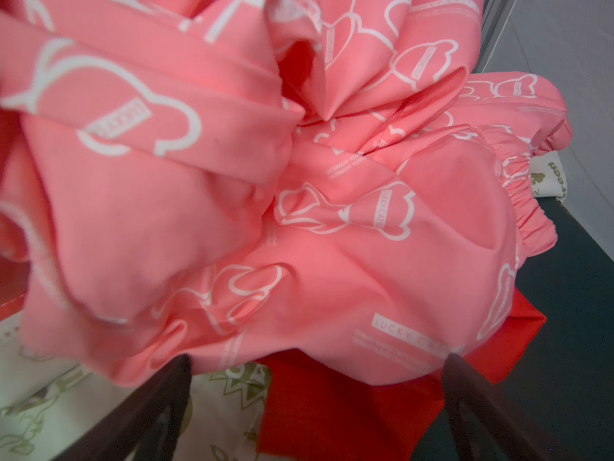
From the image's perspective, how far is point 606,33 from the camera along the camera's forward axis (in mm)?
240

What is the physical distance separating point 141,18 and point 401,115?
0.126 m

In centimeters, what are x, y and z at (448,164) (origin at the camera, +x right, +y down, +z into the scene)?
(7.4, -3.2, 13.4)

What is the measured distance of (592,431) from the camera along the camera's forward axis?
0.461ft

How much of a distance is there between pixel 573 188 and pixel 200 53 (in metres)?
0.350

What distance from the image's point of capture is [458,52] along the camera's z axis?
0.134m

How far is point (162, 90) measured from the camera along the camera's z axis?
6.2cm

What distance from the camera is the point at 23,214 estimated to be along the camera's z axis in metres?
0.060

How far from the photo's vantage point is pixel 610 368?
158 mm

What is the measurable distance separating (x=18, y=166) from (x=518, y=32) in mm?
505

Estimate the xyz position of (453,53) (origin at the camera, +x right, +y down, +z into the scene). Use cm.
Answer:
(7.6, -8.7, 13.3)

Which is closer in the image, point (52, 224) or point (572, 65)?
point (52, 224)

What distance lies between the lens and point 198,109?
65 mm

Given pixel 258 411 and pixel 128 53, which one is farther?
pixel 258 411

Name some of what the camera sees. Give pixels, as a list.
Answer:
- pink bear-print cloth [214,208]
- red cloth [337,411]

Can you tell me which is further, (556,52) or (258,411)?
(556,52)

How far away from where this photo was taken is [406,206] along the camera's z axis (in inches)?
4.34

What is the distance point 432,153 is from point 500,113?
0.078 metres
